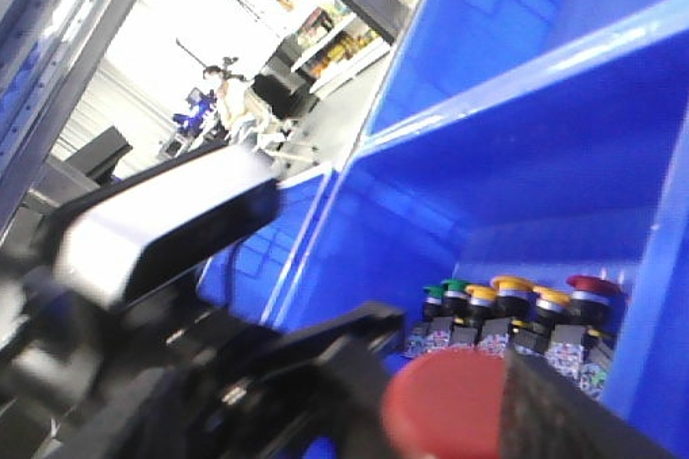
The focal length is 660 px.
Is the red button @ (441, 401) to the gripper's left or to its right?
Right

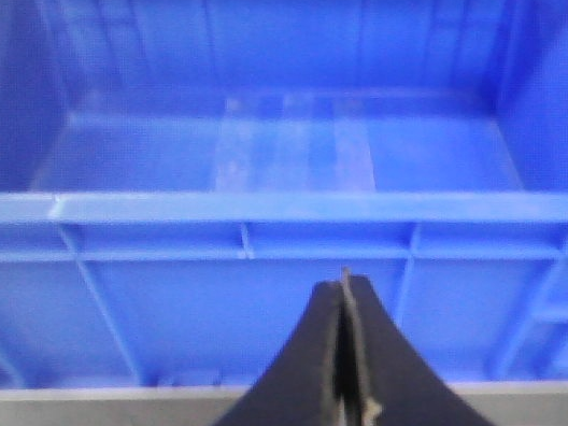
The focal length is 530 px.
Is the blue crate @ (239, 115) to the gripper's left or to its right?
Left

